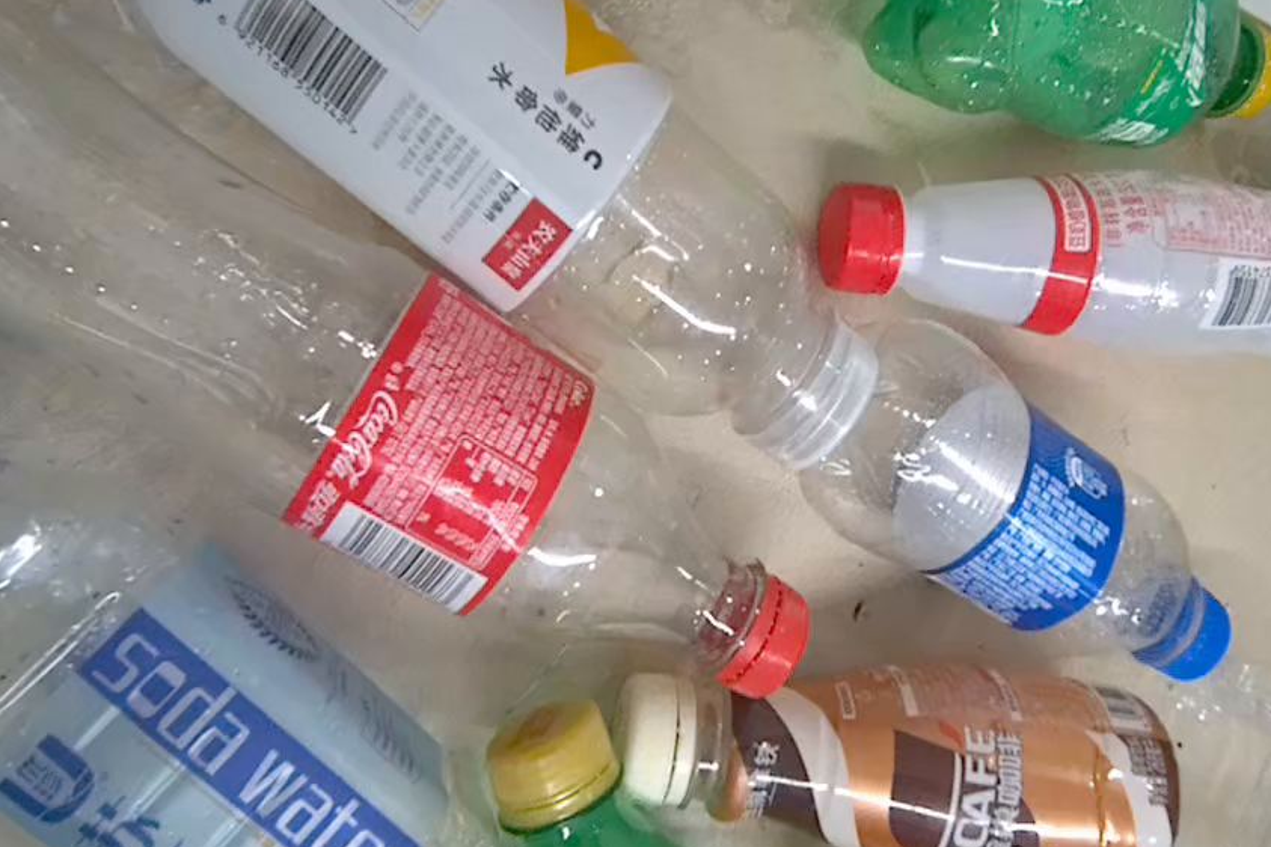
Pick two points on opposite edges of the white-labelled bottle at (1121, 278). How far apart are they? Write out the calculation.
Real size ≈ 4.9 cm
Edge pixels: (1116, 347), (1131, 173)
Size in pixels = √((1131 − 1116)² + (347 − 173)²) = 175 px
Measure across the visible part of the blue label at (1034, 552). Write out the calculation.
Real size ≈ 5.3 cm
Edge pixels: (998, 616), (1093, 450)
Size in pixels = √((1093 − 998)² + (616 − 450)²) = 191 px
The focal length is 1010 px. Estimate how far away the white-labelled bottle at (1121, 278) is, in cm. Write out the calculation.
Depth = focal length × real size ÷ size in pixels = 1010 × 4.9 ÷ 175 = 28.3 cm
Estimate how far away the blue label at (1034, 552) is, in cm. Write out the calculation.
Depth = focal length × real size ÷ size in pixels = 1010 × 5.3 ÷ 191 = 28.0 cm
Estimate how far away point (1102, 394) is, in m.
0.358
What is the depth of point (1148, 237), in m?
0.300
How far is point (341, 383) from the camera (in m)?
0.216
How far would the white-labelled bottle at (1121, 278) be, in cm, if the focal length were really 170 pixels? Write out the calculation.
Depth = focal length × real size ÷ size in pixels = 170 × 4.9 ÷ 175 = 4.8 cm
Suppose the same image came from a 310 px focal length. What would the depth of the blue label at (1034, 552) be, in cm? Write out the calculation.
Depth = focal length × real size ÷ size in pixels = 310 × 5.3 ÷ 191 = 8.6 cm
